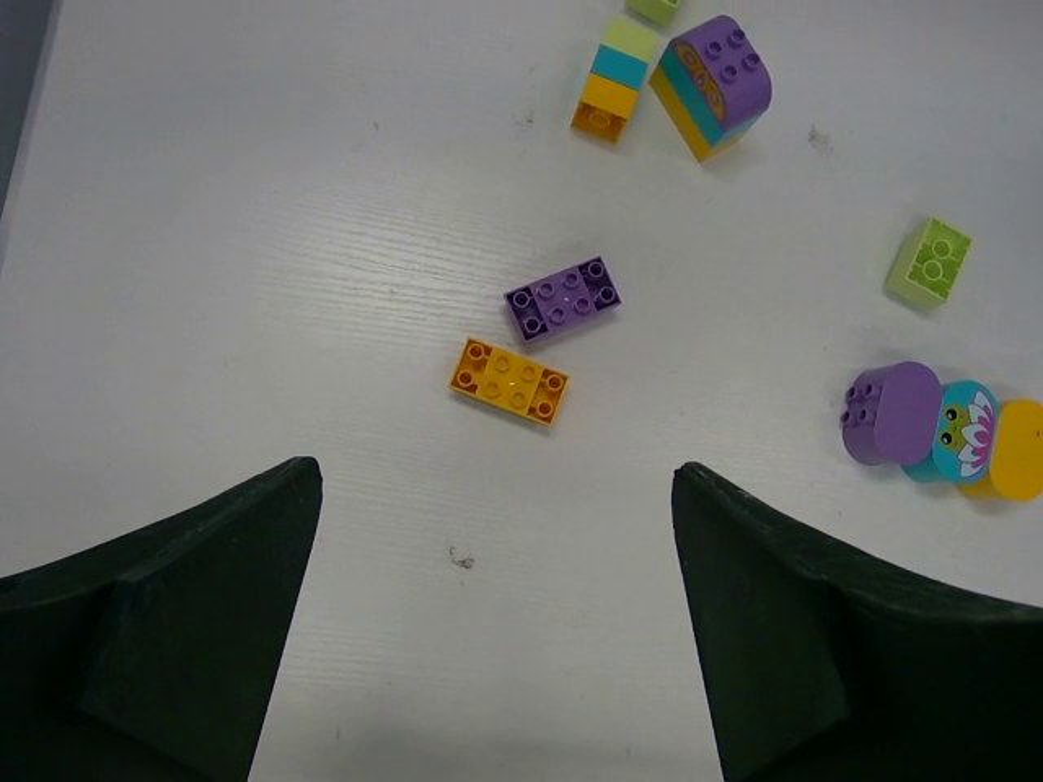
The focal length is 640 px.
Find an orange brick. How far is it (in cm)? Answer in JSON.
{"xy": [510, 380], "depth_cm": 36.1}
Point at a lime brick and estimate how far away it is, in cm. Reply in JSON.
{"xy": [931, 263], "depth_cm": 39.6}
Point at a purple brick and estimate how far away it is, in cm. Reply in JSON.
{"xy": [566, 298], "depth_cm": 36.7}
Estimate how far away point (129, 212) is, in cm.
36.8
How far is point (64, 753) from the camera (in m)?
0.071
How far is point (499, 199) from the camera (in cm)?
39.1
